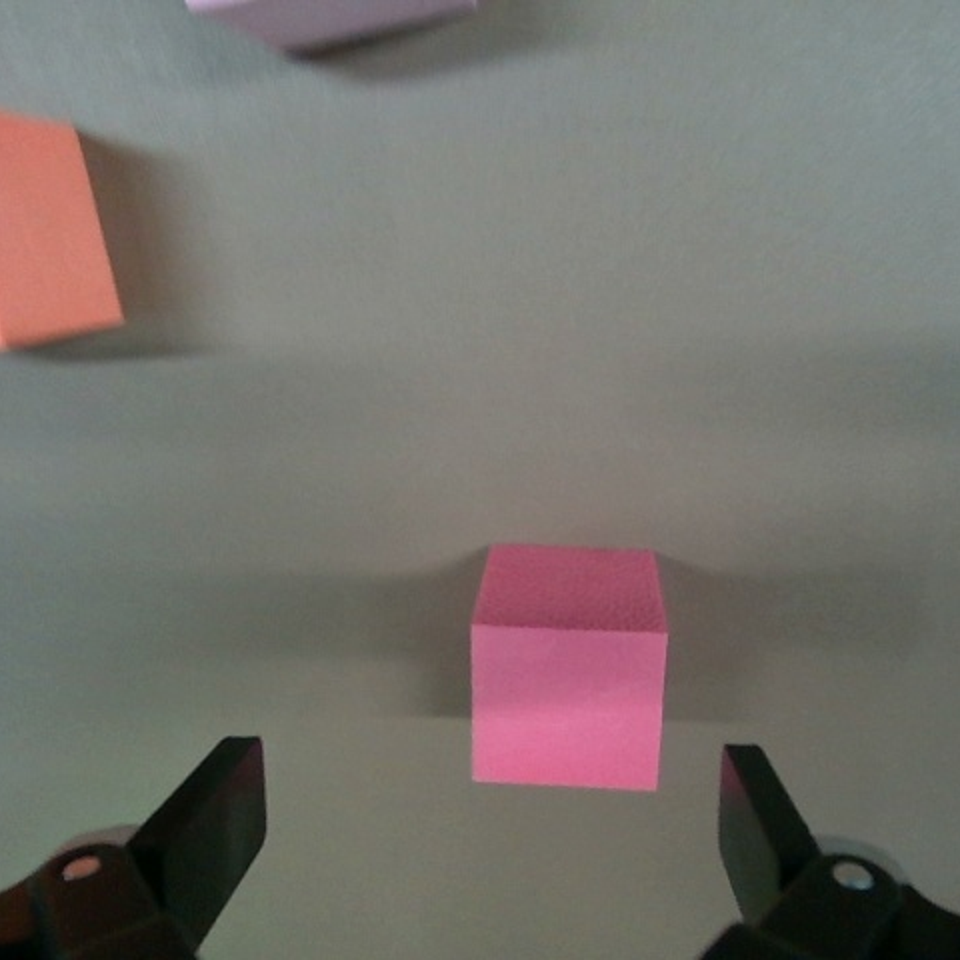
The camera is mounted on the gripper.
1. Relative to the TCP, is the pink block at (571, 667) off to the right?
Yes
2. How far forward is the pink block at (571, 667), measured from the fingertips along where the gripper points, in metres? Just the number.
0.068
